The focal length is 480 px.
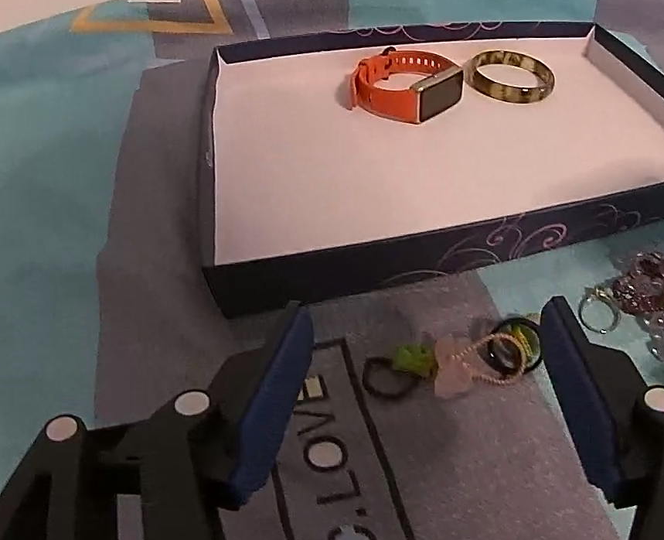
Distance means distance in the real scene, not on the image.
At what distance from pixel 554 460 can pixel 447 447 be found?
38mm

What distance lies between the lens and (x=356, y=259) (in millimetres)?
175

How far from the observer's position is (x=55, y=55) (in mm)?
329

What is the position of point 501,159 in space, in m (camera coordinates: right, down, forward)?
(0.091, -0.059, 0.240)

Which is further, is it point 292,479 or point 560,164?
point 560,164

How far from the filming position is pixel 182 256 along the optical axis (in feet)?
0.689

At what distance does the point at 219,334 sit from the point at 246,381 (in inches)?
3.84

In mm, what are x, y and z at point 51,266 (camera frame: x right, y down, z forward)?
(-142, 5, 209)

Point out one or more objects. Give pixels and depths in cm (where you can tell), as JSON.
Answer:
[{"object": "mottled bangle", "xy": [512, 76]}, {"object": "dark blue tray", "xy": [389, 257], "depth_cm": 17.7}, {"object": "orange watch", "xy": [401, 85]}]

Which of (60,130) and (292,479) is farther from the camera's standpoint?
(60,130)

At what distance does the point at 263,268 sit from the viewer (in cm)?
17.0

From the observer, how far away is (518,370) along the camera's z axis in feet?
0.542

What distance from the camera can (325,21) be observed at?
1.166ft

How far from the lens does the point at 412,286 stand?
19.5 centimetres

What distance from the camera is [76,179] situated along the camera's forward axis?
0.823ft

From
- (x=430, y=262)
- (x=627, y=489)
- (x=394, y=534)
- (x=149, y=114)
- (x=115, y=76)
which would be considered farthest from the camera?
(x=115, y=76)

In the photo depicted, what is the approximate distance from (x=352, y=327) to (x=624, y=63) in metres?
0.286

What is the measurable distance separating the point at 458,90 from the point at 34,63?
0.356 m
